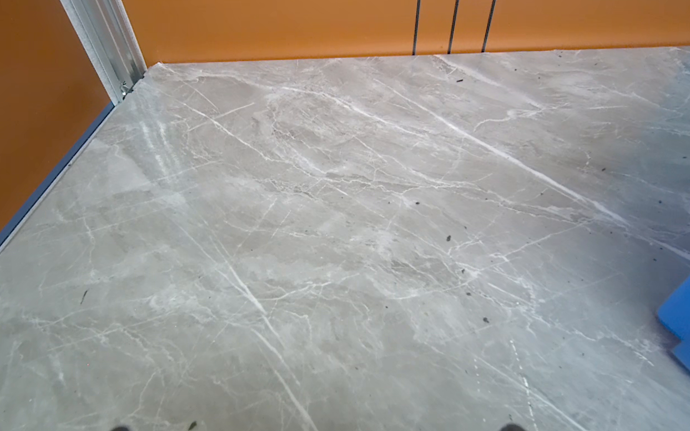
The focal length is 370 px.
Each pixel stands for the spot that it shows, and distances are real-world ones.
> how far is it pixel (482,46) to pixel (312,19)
The distance is about 18.6 cm.
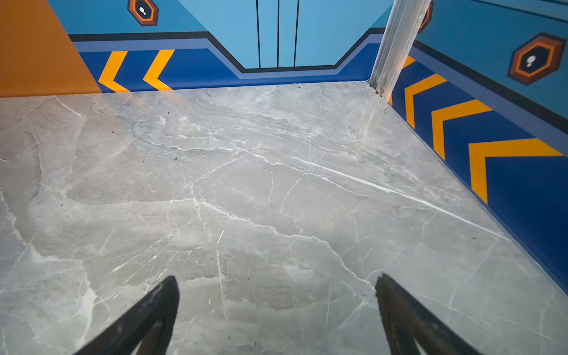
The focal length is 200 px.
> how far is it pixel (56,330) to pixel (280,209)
The distance is about 18.9 cm.
